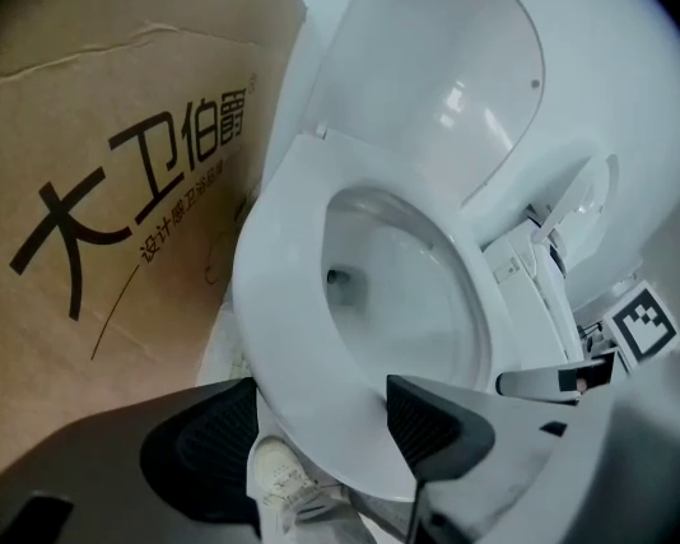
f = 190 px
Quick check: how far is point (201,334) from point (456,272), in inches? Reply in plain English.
About 20 inches.
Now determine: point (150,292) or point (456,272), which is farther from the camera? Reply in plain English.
That's point (456,272).
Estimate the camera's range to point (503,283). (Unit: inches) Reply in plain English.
It's 24 inches away.
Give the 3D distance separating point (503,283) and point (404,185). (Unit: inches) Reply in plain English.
Looks like 25 inches.
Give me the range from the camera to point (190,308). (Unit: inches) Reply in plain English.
Roughly 10 inches.
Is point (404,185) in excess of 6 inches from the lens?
Yes.
